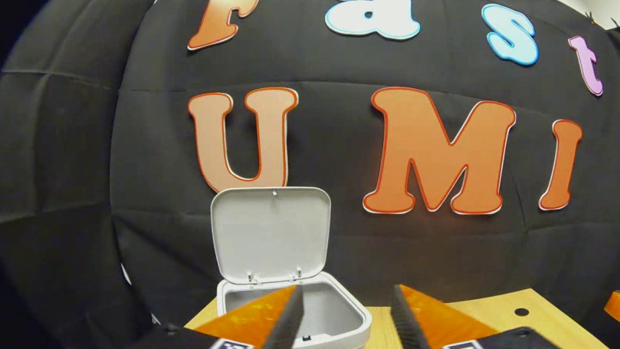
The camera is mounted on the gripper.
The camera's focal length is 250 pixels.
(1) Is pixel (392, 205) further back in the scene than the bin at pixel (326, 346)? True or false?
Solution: true
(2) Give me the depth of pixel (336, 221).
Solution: ~60.5 centimetres
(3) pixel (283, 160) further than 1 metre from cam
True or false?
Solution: false
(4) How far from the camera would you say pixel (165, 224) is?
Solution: ~68.1 centimetres
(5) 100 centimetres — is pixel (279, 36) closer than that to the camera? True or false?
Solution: true
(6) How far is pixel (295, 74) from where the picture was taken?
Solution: ~56.1 centimetres
